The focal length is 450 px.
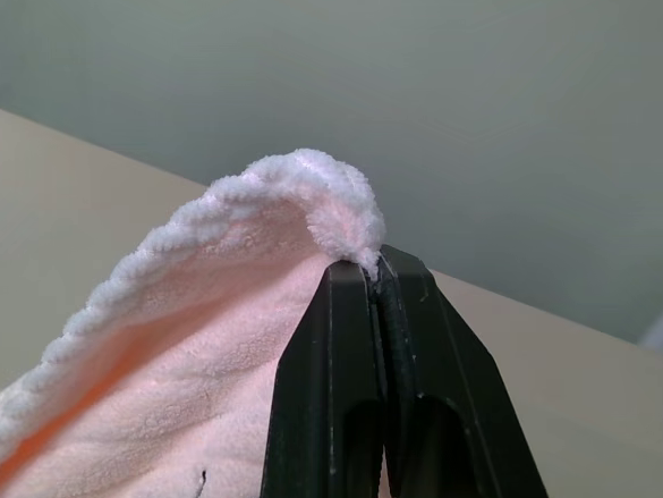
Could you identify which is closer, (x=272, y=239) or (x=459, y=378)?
(x=459, y=378)

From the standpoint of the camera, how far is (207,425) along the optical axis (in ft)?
0.375

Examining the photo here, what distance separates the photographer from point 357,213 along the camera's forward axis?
0.295 feet

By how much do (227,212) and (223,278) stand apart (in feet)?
0.059

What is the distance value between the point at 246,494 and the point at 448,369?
0.227ft

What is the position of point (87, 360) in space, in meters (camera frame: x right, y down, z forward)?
(-0.056, 0.025, 0.101)

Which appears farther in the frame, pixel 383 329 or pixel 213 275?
pixel 213 275

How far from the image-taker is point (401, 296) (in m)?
0.074

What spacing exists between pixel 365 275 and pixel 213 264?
0.115 ft

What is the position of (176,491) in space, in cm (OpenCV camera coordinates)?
(-3.9, 6.0, 11.1)

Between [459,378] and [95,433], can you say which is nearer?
[459,378]

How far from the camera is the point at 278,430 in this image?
60mm

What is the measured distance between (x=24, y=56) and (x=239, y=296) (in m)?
1.067

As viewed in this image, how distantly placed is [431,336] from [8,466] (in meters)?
0.114

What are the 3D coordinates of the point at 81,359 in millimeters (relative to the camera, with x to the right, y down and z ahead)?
(-57, 25, 100)

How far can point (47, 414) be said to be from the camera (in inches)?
4.19

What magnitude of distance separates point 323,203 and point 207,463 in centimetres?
7.2

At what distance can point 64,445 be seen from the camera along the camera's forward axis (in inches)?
4.38

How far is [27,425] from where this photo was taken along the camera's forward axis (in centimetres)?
10.6

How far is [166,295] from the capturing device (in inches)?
3.92

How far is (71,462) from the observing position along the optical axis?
11.2 cm
